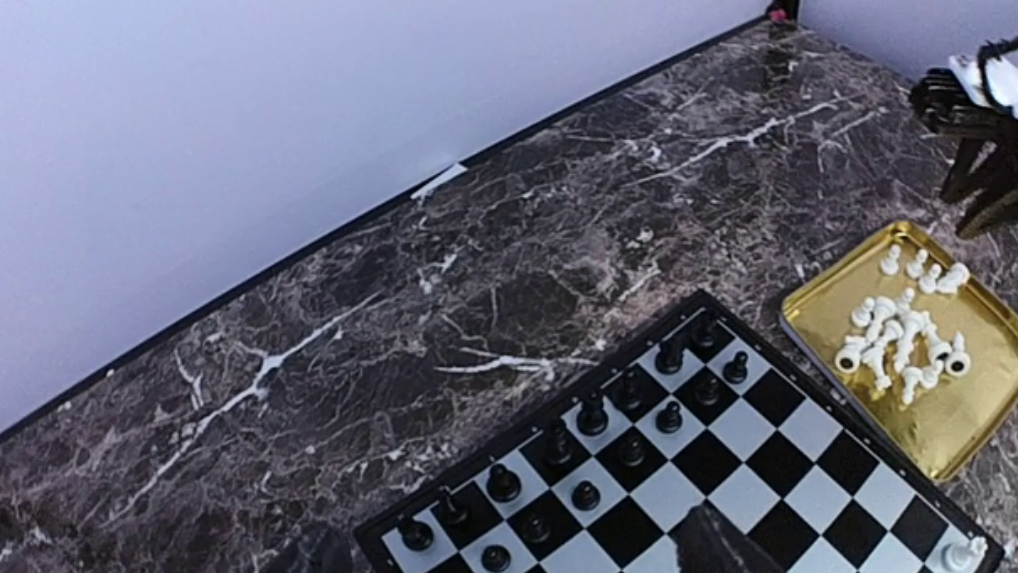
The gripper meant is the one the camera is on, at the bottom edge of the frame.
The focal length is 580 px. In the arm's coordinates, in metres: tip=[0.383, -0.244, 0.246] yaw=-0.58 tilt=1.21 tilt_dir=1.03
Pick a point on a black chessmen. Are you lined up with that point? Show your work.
Black chessmen: at (504, 484)
Where the gripper would land if lowered vertically: below the image
Error right in the image: about -0.026 m
Error up in the image: about 0.093 m
Image right, in the arm's axes = (cos(yaw), sin(yaw)) = (cos(-0.58), sin(-0.58)) = (0.836, -0.548)
Image up, in the arm's axes = (-sin(yaw), cos(yaw)) = (0.548, 0.836)
Move = error right * image right + error up * image up = -0.026 * (0.836, -0.548) + 0.093 * (0.548, 0.836) = (0.029, 0.092) m
Goal = tip + move = (0.383, -0.244) + (0.029, 0.092) = (0.412, -0.152) m
Length of the move = sqrt(0.029^2 + 0.092^2) = 0.096 m
Lined up (within 0.02 m)? 0.096 >= 0.02, so no
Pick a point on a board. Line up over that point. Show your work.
Board: at (814, 487)
Where the gripper would land if lowered vertically: below the image
Error right in the image: about 0.153 m
Error up in the image: about 0.071 m
Image right, in the arm's axes = (cos(yaw), sin(yaw)) = (cos(-0.58), sin(-0.58)) = (0.836, -0.548)
Image up, in the arm's axes = (-sin(yaw), cos(yaw)) = (0.548, 0.836)
Move = error right * image right + error up * image up = 0.153 * (0.836, -0.548) + 0.071 * (0.548, 0.836) = (0.167, -0.024) m
Goal = tip + move = (0.383, -0.244) + (0.167, -0.024) = (0.550, -0.268) m
Length of the move = sqrt(0.167^2 + (-0.024)^2) = 0.169 m
Lined up to begin with (within 0.02 m)? 0.169 >= 0.02, so no
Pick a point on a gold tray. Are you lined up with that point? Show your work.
Gold tray: at (953, 417)
Where the gripper would land if lowered vertically: below the image
Error right in the image: about 0.279 m
Error up in the image: about 0.100 m
Image right, in the arm's axes = (cos(yaw), sin(yaw)) = (cos(-0.58), sin(-0.58)) = (0.836, -0.548)
Image up, in the arm's axes = (-sin(yaw), cos(yaw)) = (0.548, 0.836)
Move = error right * image right + error up * image up = 0.279 * (0.836, -0.548) + 0.100 * (0.548, 0.836) = (0.288, -0.069) m
Goal = tip + move = (0.383, -0.244) + (0.288, -0.069) = (0.671, -0.313) m
Length of the move = sqrt(0.288^2 + (-0.069)^2) = 0.296 m
Lined up (within 0.02 m)? 0.296 >= 0.02, so no
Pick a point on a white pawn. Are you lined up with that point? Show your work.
White pawn: at (890, 265)
Where the gripper would land if lowered vertically: below the image
Error right in the image: about 0.280 m
Error up in the image: about 0.233 m
Image right, in the arm's axes = (cos(yaw), sin(yaw)) = (cos(-0.58), sin(-0.58)) = (0.836, -0.548)
Image up, in the arm's axes = (-sin(yaw), cos(yaw)) = (0.548, 0.836)
Move = error right * image right + error up * image up = 0.280 * (0.836, -0.548) + 0.233 * (0.548, 0.836) = (0.362, 0.041) m
Goal = tip + move = (0.383, -0.244) + (0.362, 0.041) = (0.745, -0.203) m
Length of the move = sqrt(0.362^2 + 0.041^2) = 0.364 m
Lined up (within 0.02 m)? 0.364 >= 0.02, so no
